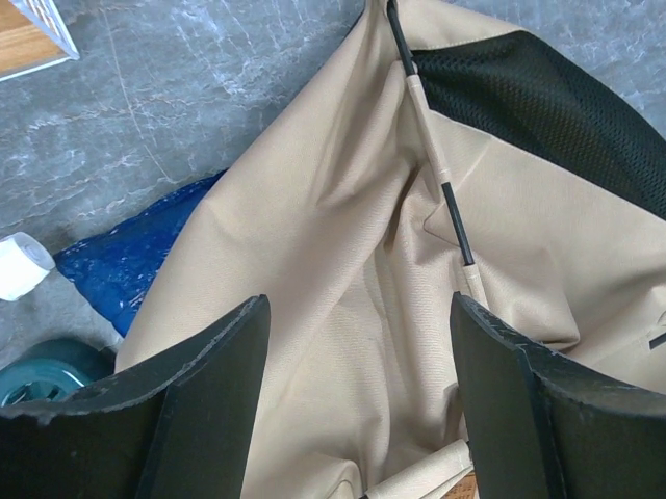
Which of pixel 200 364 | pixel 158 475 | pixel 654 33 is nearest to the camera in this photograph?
pixel 158 475

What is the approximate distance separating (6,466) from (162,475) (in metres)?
0.03

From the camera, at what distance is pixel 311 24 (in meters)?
0.32

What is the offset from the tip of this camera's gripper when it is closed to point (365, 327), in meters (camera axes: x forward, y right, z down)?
(0.158, 0.014, 0.035)

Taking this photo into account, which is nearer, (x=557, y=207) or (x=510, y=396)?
(x=510, y=396)

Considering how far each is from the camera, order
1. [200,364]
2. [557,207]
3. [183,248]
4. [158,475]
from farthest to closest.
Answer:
[557,207]
[183,248]
[200,364]
[158,475]

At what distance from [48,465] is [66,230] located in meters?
0.29

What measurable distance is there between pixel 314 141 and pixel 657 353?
31.5 cm

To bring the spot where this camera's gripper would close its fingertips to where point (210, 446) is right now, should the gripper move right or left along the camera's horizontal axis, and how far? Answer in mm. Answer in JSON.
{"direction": "left", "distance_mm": 34}

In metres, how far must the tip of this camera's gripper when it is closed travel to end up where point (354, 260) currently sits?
0.14

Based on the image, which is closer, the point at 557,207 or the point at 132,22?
the point at 132,22

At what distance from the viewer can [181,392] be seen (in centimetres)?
7.9

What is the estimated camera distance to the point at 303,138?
30.1 centimetres

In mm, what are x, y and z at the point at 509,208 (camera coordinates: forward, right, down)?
(358, 144, -34)

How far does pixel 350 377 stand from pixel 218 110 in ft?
0.67

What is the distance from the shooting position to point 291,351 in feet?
0.85

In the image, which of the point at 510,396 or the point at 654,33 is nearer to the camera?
the point at 510,396

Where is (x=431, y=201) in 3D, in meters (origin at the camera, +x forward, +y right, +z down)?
(0.308, 0.069, -0.034)

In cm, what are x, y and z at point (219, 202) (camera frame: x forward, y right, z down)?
(27.6, -6.8, -2.8)

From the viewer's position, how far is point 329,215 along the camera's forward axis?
1.015 ft

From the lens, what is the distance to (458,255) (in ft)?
0.99

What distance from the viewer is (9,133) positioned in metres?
0.29

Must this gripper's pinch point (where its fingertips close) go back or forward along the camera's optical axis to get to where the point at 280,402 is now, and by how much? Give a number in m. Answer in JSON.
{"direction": "forward", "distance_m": 0.129}

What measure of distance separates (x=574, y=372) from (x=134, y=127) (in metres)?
0.30

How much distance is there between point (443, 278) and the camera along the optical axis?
30.1 cm

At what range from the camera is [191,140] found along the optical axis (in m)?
0.31

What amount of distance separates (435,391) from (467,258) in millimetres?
92
